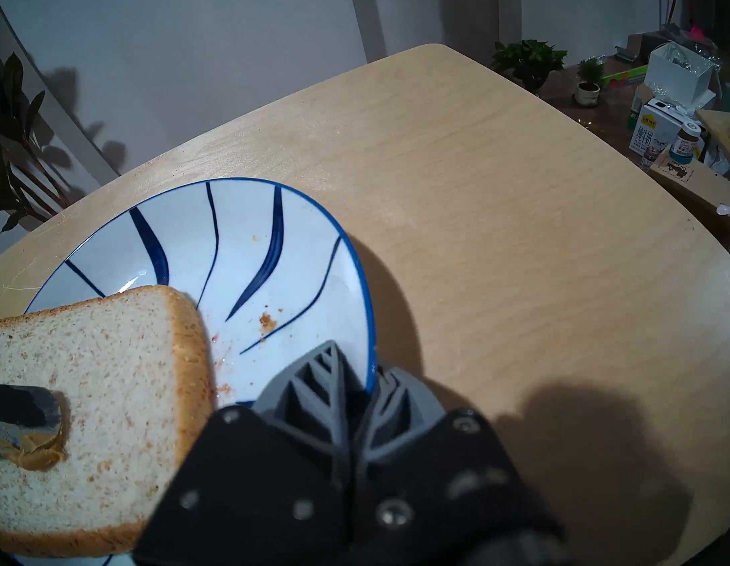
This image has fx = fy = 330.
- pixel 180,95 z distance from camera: 49.7 inches.
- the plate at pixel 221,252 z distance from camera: 6.2 inches.
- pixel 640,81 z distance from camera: 44.7 inches.
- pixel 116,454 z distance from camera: 4.1 inches.
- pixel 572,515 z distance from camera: 3.6 inches.
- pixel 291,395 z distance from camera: 3.5 inches.
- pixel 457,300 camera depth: 5.5 inches.
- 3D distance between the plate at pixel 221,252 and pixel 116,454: 3.9 inches.
